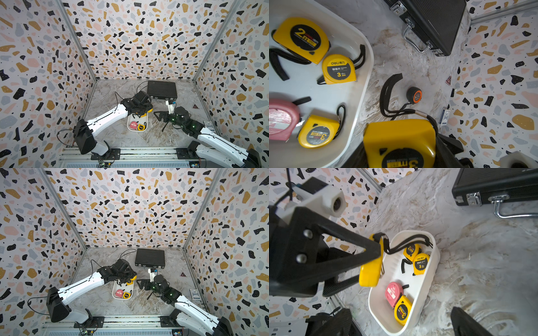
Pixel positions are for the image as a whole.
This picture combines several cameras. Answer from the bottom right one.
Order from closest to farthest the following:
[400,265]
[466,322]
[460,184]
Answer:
[466,322], [460,184], [400,265]

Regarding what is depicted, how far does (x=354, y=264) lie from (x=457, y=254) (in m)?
0.253

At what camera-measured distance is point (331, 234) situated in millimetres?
104

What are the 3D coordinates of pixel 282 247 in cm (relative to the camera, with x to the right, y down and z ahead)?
(-8.3, -0.3, 7.1)

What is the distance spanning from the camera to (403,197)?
0.541 metres

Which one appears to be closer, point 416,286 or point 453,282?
point 453,282

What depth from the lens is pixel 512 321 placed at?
180 mm

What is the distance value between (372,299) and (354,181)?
27.69 inches

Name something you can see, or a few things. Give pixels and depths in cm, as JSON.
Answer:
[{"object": "yellow tape measure", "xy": [368, 276], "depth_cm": 11.4}]

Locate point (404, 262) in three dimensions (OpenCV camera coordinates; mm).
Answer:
(3, 33, 374)

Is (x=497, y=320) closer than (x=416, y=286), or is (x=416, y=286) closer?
(x=497, y=320)

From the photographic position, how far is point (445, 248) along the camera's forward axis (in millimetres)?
302

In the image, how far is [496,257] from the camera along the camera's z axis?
223mm

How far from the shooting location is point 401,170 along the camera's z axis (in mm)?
623

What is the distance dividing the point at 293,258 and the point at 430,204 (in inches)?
15.94

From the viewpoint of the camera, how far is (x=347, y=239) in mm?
103

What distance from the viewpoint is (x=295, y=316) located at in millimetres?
556

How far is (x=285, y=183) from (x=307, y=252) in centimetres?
69.0
